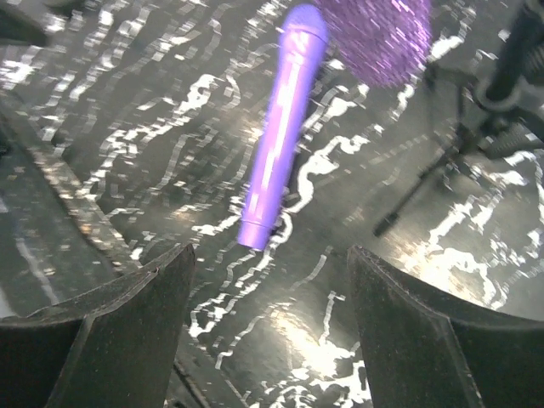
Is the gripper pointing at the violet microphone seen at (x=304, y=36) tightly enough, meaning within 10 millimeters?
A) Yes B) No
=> B
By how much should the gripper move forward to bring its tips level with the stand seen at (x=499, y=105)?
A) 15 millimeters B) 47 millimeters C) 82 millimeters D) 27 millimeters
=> C
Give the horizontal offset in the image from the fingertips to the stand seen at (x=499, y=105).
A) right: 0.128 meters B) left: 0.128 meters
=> A
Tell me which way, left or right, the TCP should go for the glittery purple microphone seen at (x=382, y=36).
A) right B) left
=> A
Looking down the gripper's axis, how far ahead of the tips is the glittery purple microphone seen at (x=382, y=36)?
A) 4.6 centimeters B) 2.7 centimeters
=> A
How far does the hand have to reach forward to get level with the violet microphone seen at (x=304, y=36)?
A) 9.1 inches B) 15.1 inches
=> A
